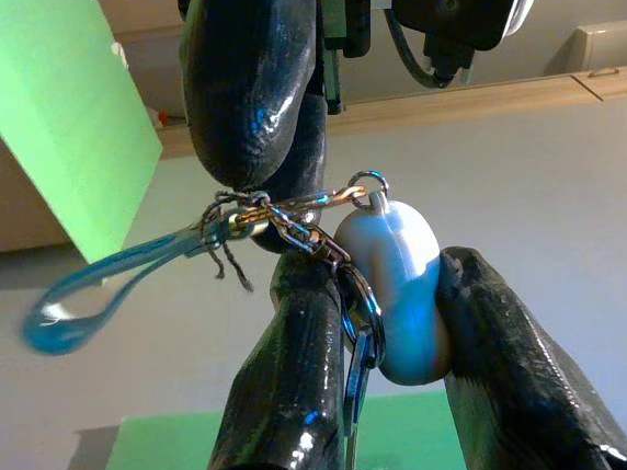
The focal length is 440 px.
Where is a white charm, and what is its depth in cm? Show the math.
Location: (398, 286)
Edges: (372, 199), (434, 380)
Size in pixels = √((434 − 372)² + (380 − 199)²) = 191 px
Actual size ≈ 3.9 cm
Depth = focal length × actual size ÷ size in pixels = 440 × 3.9 ÷ 191 = 9.0 cm
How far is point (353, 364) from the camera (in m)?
0.079
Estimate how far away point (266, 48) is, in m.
0.073
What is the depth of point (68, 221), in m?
0.704
